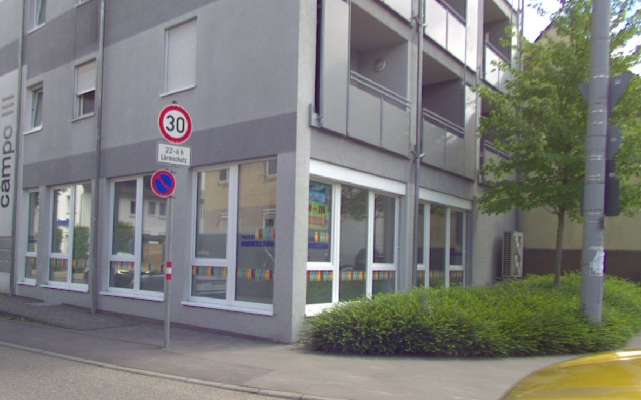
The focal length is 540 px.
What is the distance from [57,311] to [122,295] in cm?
188

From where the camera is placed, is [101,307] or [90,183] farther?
[90,183]

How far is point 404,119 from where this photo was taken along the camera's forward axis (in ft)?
39.1

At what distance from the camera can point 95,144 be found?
12.3 metres

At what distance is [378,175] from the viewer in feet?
36.3

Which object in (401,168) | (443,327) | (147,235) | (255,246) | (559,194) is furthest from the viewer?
(559,194)

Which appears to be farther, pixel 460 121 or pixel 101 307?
pixel 460 121

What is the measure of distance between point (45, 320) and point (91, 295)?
1.32m

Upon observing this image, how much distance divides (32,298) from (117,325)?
4760 mm

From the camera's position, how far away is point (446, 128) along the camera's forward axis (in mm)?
14989

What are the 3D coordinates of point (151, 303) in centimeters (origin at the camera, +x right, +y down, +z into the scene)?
(-344, 205, 1059)

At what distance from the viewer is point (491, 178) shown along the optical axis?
1631 cm

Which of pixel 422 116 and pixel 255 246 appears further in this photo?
pixel 422 116

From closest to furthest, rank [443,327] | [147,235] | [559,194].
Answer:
[443,327]
[147,235]
[559,194]

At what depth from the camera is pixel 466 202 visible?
1509cm

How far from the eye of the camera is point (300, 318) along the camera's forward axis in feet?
28.8

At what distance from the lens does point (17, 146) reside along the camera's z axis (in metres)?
14.5

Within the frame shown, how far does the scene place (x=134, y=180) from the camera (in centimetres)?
1154

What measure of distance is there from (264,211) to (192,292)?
284 centimetres

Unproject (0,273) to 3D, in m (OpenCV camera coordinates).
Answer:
(-9.46, 2.09, 14.77)

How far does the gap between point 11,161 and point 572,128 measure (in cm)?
1465

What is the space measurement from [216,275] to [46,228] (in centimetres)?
655

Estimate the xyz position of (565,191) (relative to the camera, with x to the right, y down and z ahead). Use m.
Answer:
(5.43, -0.14, 13.06)
